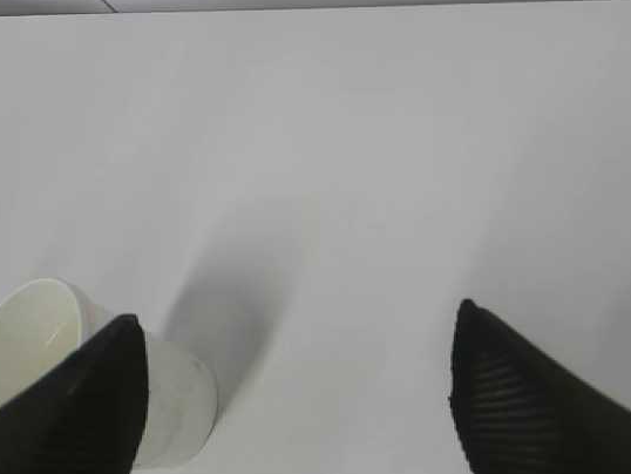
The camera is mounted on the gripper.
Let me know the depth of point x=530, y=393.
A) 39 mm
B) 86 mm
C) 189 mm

B

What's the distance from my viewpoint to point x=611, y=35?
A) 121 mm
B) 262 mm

B

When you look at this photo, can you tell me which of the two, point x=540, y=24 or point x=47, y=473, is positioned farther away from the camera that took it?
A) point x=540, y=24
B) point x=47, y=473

A

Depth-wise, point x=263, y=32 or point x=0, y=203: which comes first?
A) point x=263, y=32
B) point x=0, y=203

A

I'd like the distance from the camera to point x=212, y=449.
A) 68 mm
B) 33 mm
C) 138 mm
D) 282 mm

D

